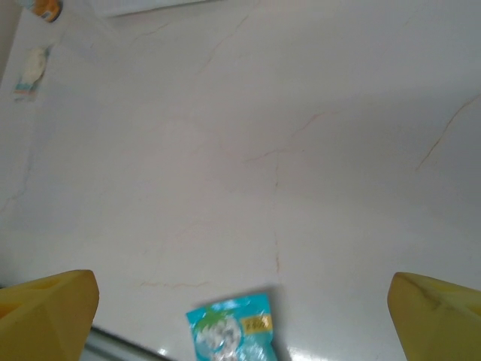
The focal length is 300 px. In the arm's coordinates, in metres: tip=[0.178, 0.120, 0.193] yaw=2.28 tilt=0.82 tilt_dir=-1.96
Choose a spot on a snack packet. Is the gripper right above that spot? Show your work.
Snack packet: at (229, 331)
Spot straight below the gripper: (336, 266)
Gap right in the image ≈ -0.097 m
Gap up in the image ≈ -0.059 m
Image right, in the arm's axes = (cos(yaw), sin(yaw)) = (cos(2.28), sin(2.28)) = (-0.651, 0.759)
Image up, in the arm's axes = (-sin(yaw), cos(yaw)) = (-0.759, -0.651)
Move = gap right × image right + gap up × image up = -0.097 × (-0.651, 0.759) + (-0.059) × (-0.759, -0.651) = (0.108, -0.035) m
Goal = tip + move = (0.178, 0.120) + (0.108, -0.035) = (0.286, 0.085) m
Distance to move = √(0.108² + (-0.035)²) = 0.114 m
Lined up (within 0.02 m)? 0.114 ≥ 0.02, so no
